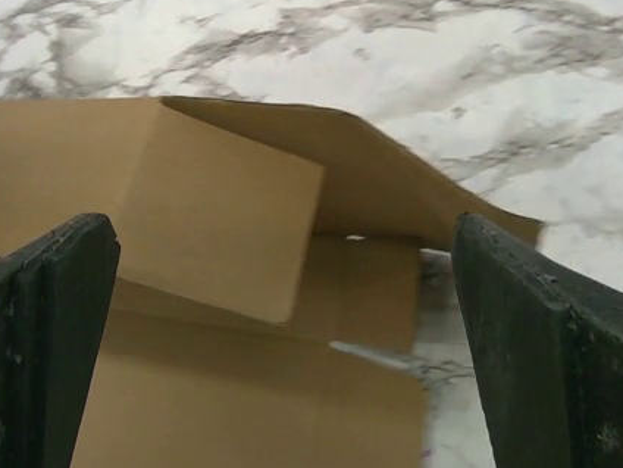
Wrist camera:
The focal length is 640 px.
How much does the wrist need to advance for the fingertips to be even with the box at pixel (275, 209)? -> Approximately 40 millimetres
